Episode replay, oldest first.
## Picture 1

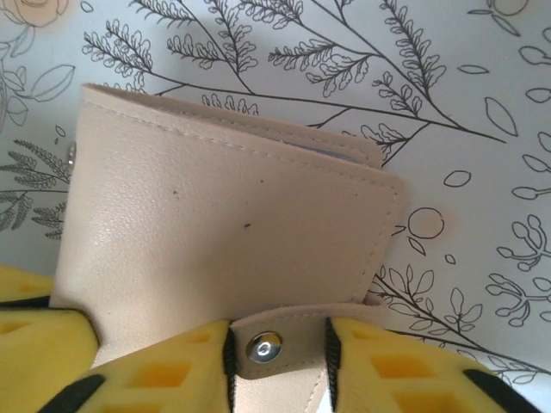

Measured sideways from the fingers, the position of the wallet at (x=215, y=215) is 0.016 m left.
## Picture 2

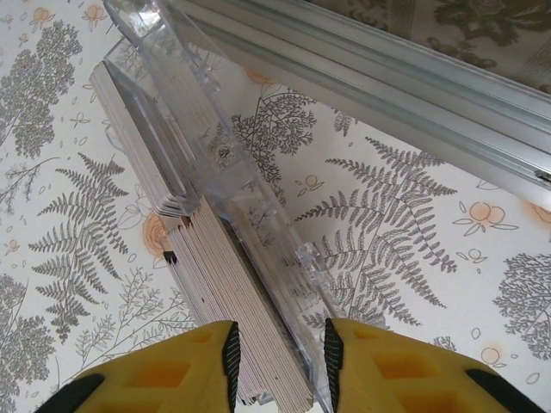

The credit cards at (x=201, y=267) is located 0.056 m from the end effector's fingertips.
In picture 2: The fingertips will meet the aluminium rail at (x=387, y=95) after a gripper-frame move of 0.067 m right, 0.047 m up and 0.145 m forward.
